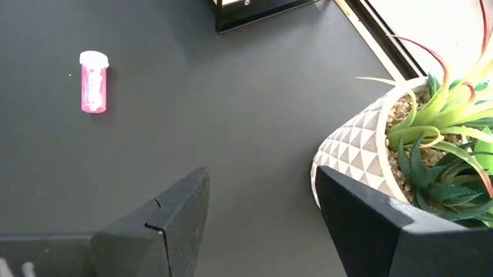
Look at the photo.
Input: I want to know the distance between the gripper fingertips and the pink bottle located at (93, 60). A rough figure will do.
Output: Around 26 cm
Input: Am I, at my fingertips, closer than 20 cm to the plant pot located at (353, 153)?
Output: Yep
